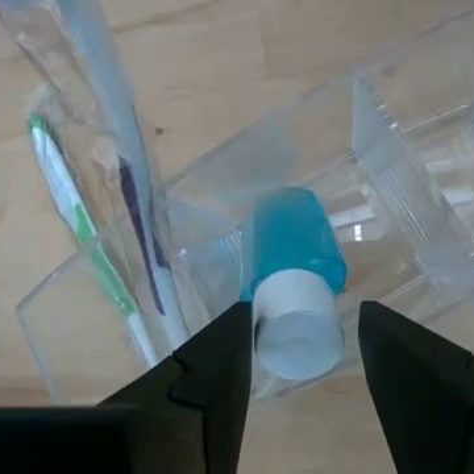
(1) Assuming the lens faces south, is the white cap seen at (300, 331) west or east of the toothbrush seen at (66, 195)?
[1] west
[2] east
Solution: 1
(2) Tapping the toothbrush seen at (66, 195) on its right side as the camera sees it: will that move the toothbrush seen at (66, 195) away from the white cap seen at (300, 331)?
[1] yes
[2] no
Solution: 1
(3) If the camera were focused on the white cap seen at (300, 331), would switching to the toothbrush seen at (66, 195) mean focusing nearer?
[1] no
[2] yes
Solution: 1
